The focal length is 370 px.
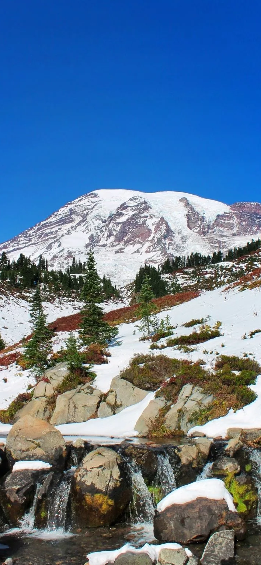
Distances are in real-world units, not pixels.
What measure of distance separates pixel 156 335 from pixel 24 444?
43.7 ft

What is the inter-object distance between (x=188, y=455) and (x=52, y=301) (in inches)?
2468

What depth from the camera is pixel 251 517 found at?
373 inches

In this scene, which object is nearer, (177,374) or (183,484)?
(183,484)

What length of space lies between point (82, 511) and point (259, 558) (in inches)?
180

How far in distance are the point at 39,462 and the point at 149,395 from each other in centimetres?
655

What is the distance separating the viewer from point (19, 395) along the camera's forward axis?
1992 cm

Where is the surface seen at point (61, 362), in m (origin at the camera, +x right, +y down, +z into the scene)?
(-3.91, 4.56, 20.60)

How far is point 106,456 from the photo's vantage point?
1061cm

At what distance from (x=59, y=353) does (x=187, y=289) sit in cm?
5340

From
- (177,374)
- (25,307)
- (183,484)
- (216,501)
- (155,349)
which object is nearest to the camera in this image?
(216,501)

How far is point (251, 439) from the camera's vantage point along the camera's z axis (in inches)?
466

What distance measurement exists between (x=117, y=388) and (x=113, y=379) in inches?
21.6

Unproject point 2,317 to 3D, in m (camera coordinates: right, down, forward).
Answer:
(-17.37, 4.82, 49.39)

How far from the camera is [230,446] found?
1114cm

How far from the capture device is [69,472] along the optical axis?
11.3 metres

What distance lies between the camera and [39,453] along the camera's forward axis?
12.0 meters

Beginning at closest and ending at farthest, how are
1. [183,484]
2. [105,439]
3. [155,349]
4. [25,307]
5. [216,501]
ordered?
1. [216,501]
2. [183,484]
3. [105,439]
4. [155,349]
5. [25,307]

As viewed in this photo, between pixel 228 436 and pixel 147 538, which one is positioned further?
pixel 228 436

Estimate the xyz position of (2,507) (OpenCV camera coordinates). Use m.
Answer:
(-3.59, 6.32, 10.26)

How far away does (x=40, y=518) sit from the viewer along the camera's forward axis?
10.1 m

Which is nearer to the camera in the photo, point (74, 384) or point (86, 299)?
point (74, 384)

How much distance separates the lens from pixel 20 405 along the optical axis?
1928cm
